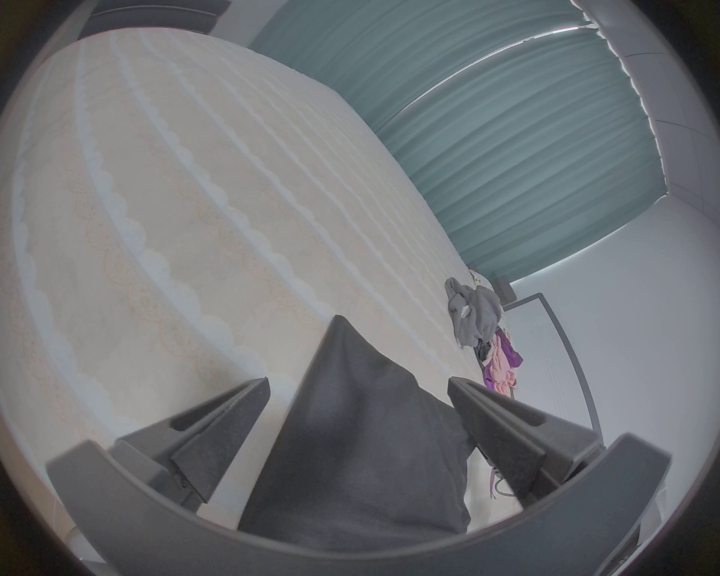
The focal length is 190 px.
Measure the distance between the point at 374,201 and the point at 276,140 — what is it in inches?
8.68

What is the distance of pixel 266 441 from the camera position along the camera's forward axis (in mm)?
94

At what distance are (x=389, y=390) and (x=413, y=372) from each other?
7.6 centimetres

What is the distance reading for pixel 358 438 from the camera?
130mm

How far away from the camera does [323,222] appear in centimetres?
22.5

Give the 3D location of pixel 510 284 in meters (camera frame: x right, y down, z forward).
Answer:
(1.393, -0.032, 1.512)

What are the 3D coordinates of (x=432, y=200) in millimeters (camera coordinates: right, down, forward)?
(573, -681, 1384)

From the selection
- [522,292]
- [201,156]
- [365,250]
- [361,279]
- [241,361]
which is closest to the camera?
[241,361]

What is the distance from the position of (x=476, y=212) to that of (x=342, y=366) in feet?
5.342

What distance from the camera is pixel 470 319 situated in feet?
1.427

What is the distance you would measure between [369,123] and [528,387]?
202.9 centimetres

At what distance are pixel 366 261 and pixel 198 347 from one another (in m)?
0.212

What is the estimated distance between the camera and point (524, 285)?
1385mm

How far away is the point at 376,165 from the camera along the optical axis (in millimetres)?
565

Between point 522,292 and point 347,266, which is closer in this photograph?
point 347,266

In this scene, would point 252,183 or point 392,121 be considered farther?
point 392,121

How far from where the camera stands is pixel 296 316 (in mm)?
151

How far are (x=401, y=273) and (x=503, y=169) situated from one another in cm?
146.8

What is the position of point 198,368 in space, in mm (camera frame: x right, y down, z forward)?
(-91, 46, 86)

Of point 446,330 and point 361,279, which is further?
point 446,330

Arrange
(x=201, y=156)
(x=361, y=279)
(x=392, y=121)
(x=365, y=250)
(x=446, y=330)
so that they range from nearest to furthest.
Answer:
1. (x=201, y=156)
2. (x=361, y=279)
3. (x=365, y=250)
4. (x=446, y=330)
5. (x=392, y=121)

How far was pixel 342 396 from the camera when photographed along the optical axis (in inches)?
5.43

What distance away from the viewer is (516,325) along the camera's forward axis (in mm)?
1154
